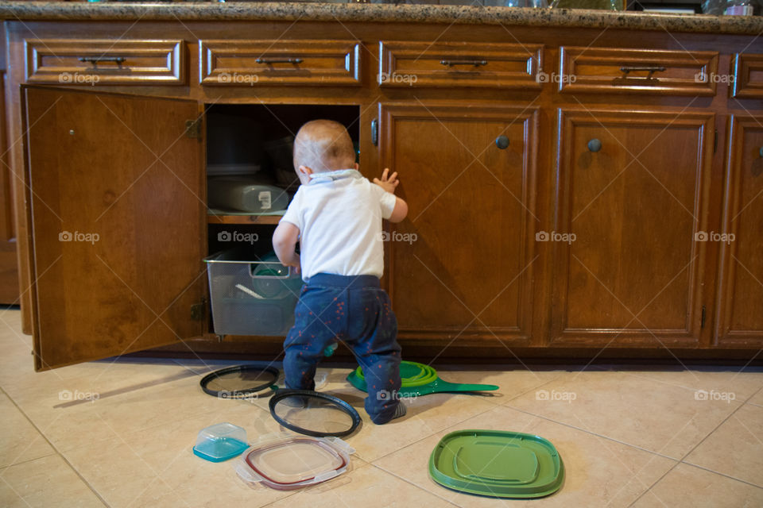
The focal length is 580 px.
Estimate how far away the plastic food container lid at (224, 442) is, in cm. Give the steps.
Opposite edges: (192, 447), (249, 447)
Real span ≈ 12.2 cm
Span in the image = 249 - 192 = 57 px
Depth = focal length * real span / span in the image = 580 * 12.2 / 57 = 124.1 cm
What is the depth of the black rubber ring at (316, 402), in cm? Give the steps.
Opposite edges: (268, 405), (360, 423)
Real span ≈ 22.7 cm
Span in the image = sqrt((360 - 268)^2 + (423 - 405)^2) = 94 px
Depth = focal length * real span / span in the image = 580 * 22.7 / 94 = 140.1 cm
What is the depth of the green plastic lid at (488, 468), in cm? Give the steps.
Opposite edges: (429, 459), (564, 471)
Real span ≈ 27.2 cm
Span in the image = sqrt((564 - 429)^2 + (471 - 459)^2) = 136 px
Depth = focal length * real span / span in the image = 580 * 27.2 / 136 = 116.0 cm
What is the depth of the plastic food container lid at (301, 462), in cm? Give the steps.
Opposite edges: (235, 466), (350, 461)
Real span ≈ 23.3 cm
Span in the image = sqrt((350 - 235)^2 + (466 - 461)^2) = 115 px
Depth = focal length * real span / span in the image = 580 * 23.3 / 115 = 117.5 cm
